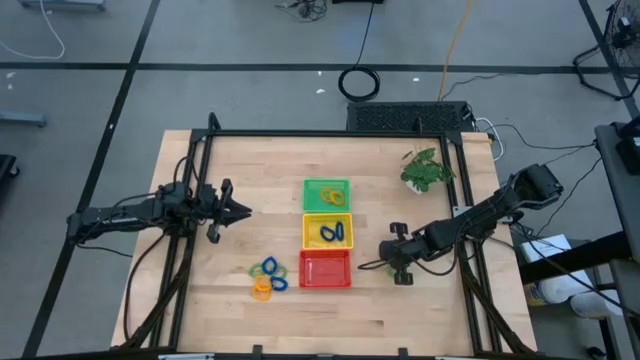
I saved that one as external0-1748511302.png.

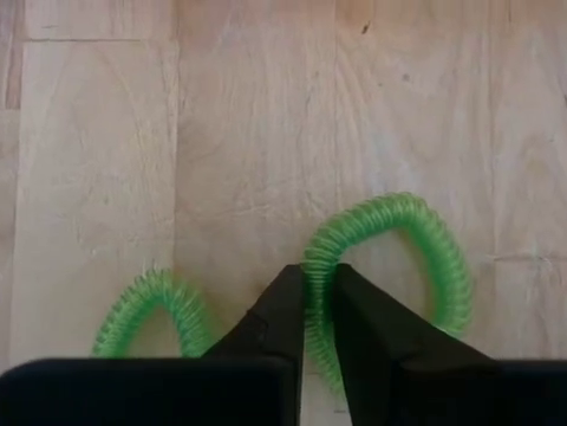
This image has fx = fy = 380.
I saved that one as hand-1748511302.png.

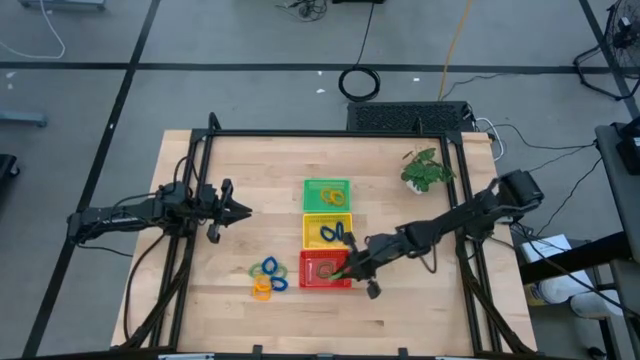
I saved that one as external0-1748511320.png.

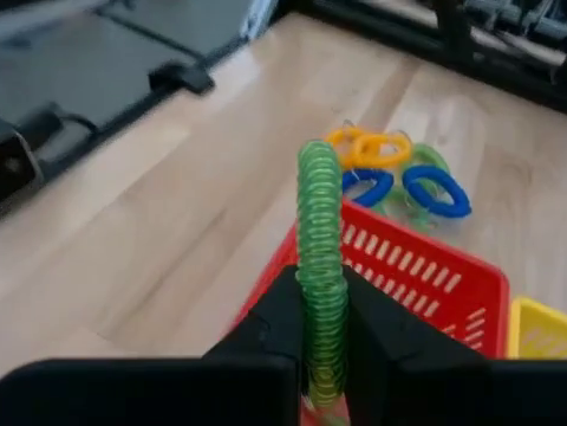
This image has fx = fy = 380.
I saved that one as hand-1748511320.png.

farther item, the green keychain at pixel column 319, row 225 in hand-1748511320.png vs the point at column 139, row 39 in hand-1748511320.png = point at column 139, row 39 in hand-1748511320.png
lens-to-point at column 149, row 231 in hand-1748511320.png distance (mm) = 244
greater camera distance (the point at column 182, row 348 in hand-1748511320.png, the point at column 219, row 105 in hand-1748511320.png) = point at column 219, row 105 in hand-1748511320.png
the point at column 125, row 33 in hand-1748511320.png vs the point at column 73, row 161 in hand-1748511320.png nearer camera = point at column 73, row 161 in hand-1748511320.png
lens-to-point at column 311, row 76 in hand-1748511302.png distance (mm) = 95
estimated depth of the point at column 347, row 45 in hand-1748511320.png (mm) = 462
